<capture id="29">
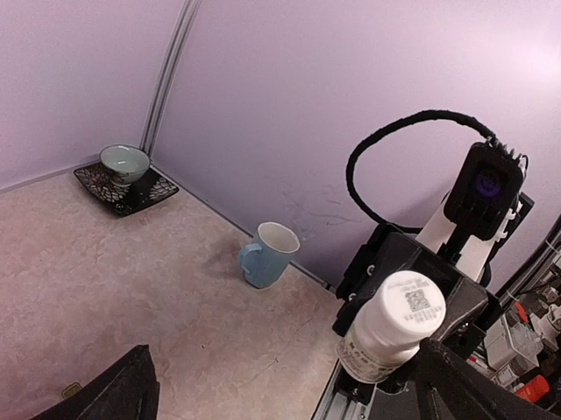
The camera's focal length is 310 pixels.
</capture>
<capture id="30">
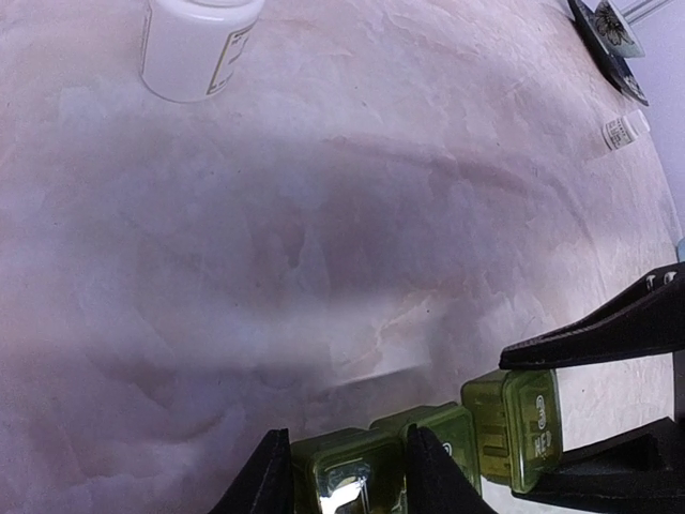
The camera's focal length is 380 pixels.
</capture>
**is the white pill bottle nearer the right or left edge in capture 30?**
left

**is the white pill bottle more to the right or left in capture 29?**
right

